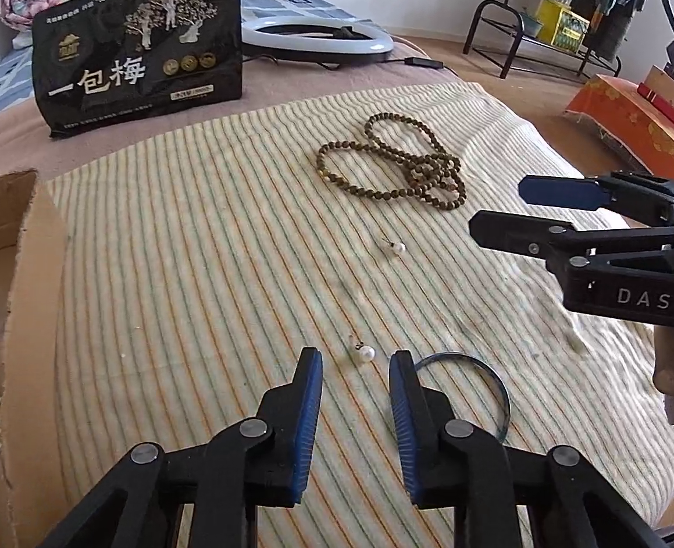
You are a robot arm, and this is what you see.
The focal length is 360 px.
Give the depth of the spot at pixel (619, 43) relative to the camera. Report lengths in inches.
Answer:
56
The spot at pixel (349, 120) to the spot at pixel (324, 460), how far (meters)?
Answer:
0.30
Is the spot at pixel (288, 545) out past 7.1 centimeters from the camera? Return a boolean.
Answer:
True
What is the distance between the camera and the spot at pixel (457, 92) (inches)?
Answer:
17
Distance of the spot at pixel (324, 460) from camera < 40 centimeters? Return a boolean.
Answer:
True
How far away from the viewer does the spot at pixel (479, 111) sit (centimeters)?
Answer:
40
